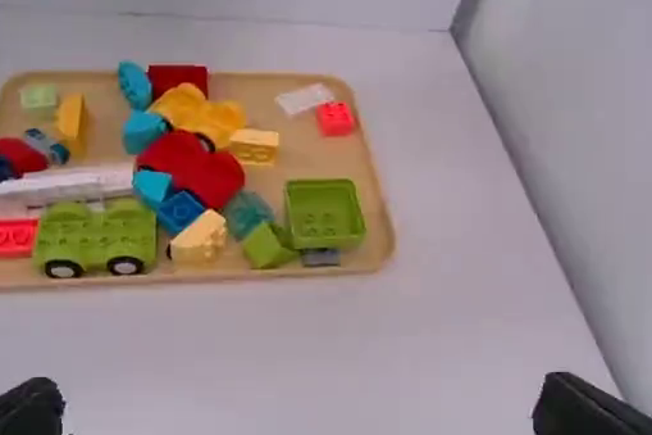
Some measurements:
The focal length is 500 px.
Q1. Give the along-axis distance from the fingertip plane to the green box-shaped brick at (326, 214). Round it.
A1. 33 cm

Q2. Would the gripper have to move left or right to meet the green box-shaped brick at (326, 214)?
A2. right

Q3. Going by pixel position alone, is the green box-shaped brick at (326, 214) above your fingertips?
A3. yes

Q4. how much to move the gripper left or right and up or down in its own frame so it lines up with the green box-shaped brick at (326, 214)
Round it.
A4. 2 cm to the right; 12 cm down

